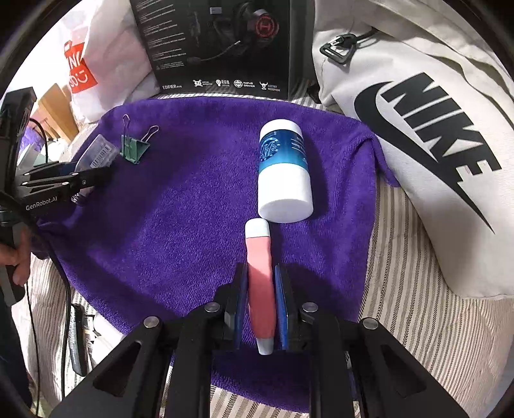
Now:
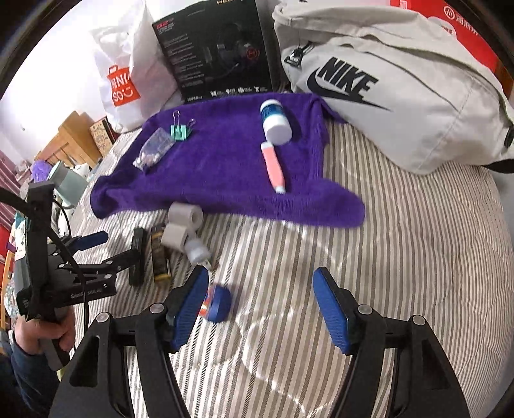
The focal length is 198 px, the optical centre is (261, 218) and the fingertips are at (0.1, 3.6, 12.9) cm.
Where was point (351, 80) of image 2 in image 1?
[452, 138]
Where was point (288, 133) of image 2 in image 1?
[304, 209]
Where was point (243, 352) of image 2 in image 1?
out of view
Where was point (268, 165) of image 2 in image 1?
[252, 280]
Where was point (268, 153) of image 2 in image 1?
[256, 251]
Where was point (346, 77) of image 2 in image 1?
[443, 125]
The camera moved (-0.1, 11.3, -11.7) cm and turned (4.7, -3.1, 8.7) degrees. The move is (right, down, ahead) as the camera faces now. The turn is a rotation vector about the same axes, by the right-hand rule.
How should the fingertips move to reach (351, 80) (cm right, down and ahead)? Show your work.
Same point in image 1: (452, 138)
Lens distortion: too large to triangulate
Depth by eye ≈ 18.6 cm
Right of the camera ≈ 11.5 cm
Down from the camera ≈ -17.5 cm
Offset = (right, down, depth) − fingertips = (11.5, -17.5, 18.6) − (0.1, 3.6, 12.9) = (11.4, -21.1, 5.7) cm
Between the fingers? no
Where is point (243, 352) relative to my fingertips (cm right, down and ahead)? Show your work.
Same point in image 1: out of view, so can't triangulate
Depth by eye ≈ 15.2 cm
Right of the camera ≈ -1.6 cm
Down from the camera ≈ 12.3 cm
Offset = (right, down, depth) − fingertips = (-1.6, 12.3, 15.2) − (0.1, 3.6, 12.9) = (-1.7, 8.7, 2.3) cm
Between the fingers? no
